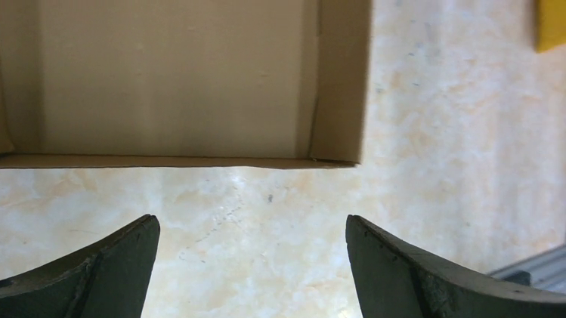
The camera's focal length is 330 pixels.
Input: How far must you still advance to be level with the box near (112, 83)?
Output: 128 mm forward.
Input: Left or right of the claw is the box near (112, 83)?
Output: From what I can see, left.
